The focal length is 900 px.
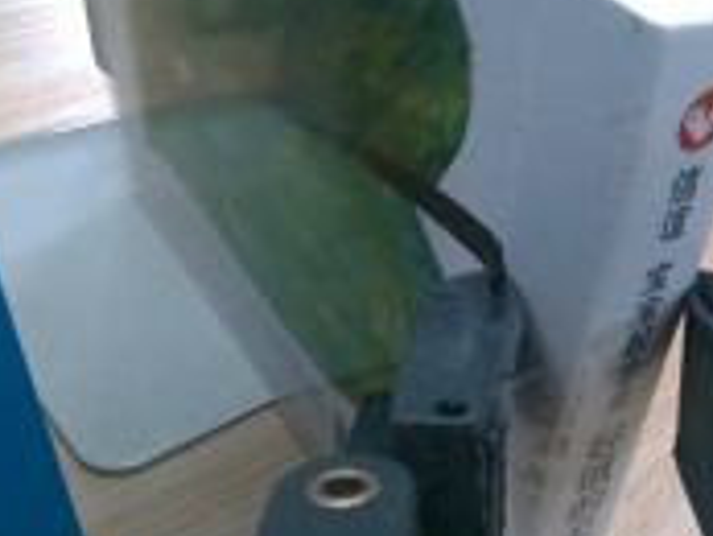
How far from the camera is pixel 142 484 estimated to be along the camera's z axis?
0.192m

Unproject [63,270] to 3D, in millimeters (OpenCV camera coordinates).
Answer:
(-73, 1, 241)

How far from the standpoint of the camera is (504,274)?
93 millimetres

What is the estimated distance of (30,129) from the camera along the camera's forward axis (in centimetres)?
29.6

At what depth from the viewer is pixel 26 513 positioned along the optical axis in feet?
0.450

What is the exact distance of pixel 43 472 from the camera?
0.135 meters

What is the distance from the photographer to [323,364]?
173mm

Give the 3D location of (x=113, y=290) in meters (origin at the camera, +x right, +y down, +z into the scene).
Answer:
(-0.060, 0.006, 0.236)

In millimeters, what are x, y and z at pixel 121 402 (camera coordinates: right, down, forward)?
(-51, 30, 207)

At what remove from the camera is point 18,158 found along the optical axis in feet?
0.926

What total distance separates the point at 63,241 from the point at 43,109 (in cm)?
7.4

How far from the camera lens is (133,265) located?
24.4cm

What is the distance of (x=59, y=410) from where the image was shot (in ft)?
0.673
